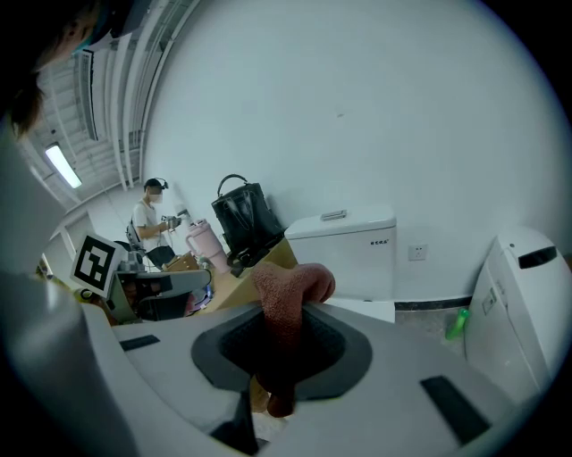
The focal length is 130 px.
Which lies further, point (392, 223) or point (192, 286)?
point (392, 223)

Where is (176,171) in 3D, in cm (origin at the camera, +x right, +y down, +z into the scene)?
(-118.2, -64.7, 116.0)

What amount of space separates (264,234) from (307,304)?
20.39 inches

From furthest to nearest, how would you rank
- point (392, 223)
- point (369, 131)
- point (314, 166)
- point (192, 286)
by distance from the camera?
1. point (314, 166)
2. point (369, 131)
3. point (392, 223)
4. point (192, 286)

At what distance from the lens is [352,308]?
0.398m

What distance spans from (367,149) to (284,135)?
344 millimetres

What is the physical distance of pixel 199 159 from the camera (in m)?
0.876

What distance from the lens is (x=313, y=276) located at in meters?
0.107

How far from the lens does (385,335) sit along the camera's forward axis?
0.047 m

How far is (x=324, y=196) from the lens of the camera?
559 mm

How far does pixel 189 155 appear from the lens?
3.034ft

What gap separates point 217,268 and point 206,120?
933 millimetres

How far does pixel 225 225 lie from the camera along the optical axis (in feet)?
1.849

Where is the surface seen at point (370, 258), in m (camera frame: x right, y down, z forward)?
(0.252, 0.081, 0.358)

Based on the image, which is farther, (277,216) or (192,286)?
(277,216)

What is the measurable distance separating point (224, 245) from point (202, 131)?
833 millimetres

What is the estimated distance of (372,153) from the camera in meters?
0.386
